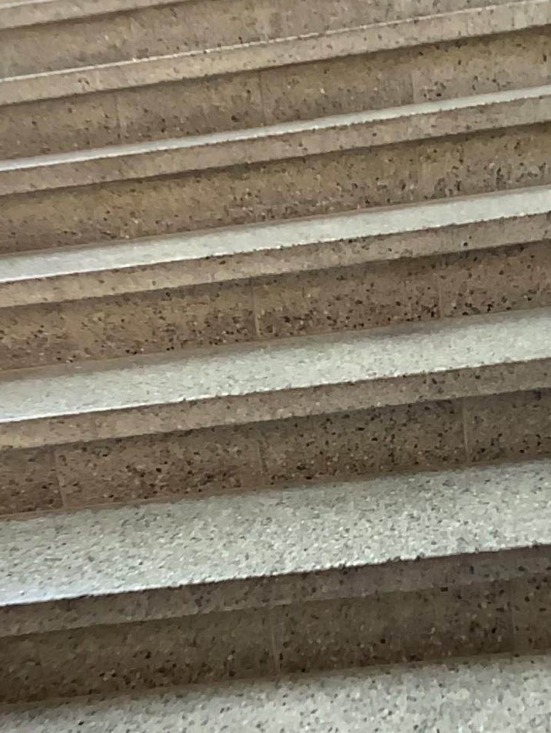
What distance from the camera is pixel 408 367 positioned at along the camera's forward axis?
6.06 ft

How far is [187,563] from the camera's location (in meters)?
1.56

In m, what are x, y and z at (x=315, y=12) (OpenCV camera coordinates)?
(0.09, -0.78, 2.77)

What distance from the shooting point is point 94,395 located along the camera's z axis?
1.95 m

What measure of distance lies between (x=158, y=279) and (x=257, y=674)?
2.48ft

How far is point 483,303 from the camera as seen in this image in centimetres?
204

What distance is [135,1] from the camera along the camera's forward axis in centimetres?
294

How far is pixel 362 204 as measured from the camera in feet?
7.51

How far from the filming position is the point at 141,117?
261cm

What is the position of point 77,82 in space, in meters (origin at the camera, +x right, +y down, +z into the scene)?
(-0.43, -0.61, 2.70)

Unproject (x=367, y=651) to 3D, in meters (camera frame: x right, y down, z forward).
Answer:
(0.12, 0.37, 1.56)

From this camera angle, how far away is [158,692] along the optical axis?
1.58m

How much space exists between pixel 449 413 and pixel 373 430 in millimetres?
113

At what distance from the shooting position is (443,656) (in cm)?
156
